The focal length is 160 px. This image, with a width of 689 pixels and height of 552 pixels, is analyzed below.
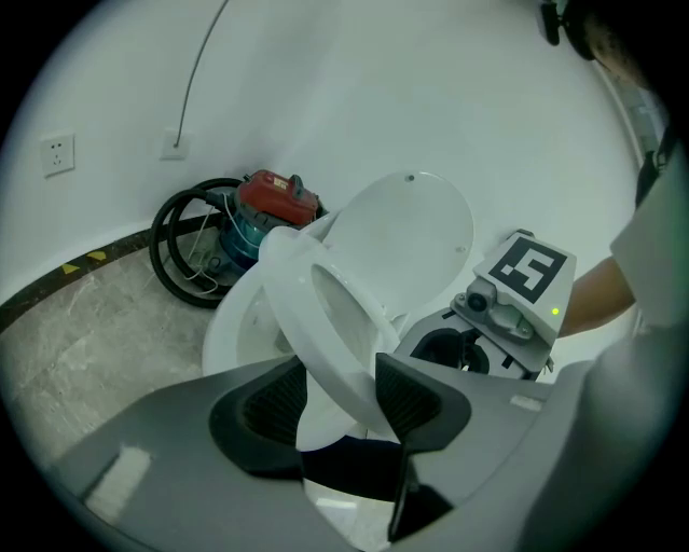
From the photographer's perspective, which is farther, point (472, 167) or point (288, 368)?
point (472, 167)

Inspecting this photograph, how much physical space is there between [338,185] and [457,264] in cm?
64.2

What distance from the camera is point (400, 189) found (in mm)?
396

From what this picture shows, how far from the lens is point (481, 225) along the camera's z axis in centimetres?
61.3

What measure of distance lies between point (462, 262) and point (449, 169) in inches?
18.43

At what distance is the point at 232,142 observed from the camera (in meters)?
0.416

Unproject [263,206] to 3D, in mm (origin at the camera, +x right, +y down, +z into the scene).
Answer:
(-261, -225, 471)

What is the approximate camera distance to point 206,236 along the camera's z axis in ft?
2.004

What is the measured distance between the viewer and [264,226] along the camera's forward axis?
485 millimetres

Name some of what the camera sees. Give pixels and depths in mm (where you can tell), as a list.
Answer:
- red vacuum cleaner (276,199): 479 mm
- seat (311,313)
- bowl (231,323)

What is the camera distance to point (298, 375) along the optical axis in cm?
8.3

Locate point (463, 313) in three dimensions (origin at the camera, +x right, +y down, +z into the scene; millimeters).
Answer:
(115, 36, 136)

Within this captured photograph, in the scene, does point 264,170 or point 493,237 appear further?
point 493,237

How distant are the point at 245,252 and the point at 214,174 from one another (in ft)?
1.144

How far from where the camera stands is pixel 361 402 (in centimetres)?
8.6

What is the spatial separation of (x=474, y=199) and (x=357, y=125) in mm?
636

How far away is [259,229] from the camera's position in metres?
0.480
